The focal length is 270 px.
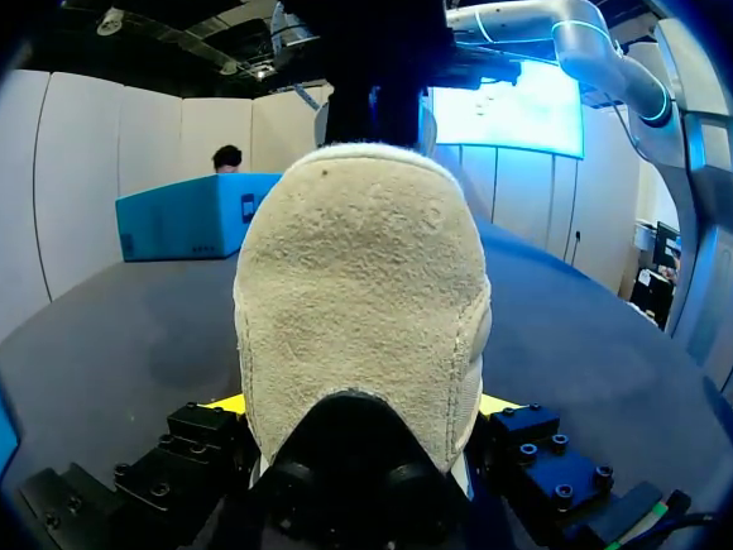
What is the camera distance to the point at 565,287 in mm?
314

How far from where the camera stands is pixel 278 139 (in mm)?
2383

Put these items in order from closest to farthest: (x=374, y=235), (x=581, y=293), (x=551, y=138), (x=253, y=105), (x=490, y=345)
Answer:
1. (x=374, y=235)
2. (x=490, y=345)
3. (x=581, y=293)
4. (x=551, y=138)
5. (x=253, y=105)

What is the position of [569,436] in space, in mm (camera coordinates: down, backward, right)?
(89, -97, 116)

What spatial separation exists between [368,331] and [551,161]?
1.849 metres

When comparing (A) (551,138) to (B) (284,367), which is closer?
(B) (284,367)

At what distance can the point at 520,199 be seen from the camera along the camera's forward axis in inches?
74.73

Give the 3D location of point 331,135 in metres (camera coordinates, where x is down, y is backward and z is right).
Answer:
(-0.068, -0.117, -0.017)

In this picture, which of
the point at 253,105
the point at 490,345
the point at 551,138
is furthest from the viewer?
the point at 253,105

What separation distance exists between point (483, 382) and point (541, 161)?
229.9 centimetres

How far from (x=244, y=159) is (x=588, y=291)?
2.967 m

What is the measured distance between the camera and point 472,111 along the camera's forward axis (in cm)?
144.9

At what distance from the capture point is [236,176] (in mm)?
413

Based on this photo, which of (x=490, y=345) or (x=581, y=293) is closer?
(x=490, y=345)

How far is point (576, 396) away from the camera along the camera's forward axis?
0.412 ft

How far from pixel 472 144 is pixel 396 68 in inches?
70.41

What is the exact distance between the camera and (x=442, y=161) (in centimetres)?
190.5

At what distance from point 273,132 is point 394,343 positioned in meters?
2.915

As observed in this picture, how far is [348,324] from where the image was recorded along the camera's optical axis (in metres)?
0.062

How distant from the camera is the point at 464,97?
56.99 inches

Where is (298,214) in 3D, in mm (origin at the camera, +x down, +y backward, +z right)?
(-15, -62, -16)

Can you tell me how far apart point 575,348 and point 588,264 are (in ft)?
8.370
